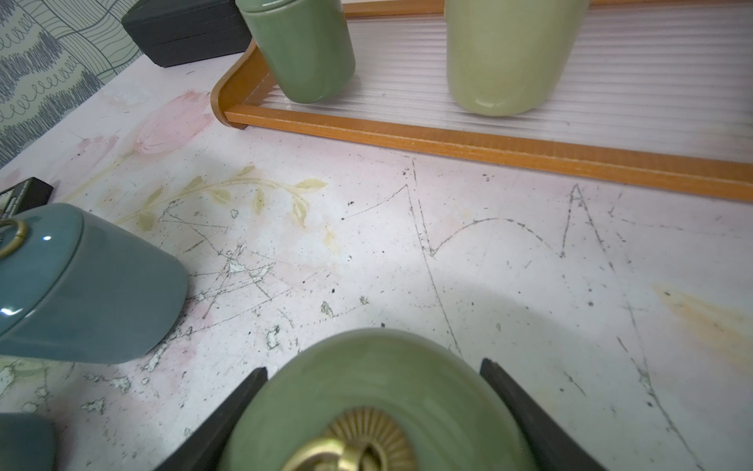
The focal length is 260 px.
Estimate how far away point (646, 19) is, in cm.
21.1
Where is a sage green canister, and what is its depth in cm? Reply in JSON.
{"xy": [299, 30], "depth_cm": 18.8}
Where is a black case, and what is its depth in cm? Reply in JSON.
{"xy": [181, 31], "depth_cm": 35.0}
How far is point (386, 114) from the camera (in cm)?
22.3
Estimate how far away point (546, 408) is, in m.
0.120
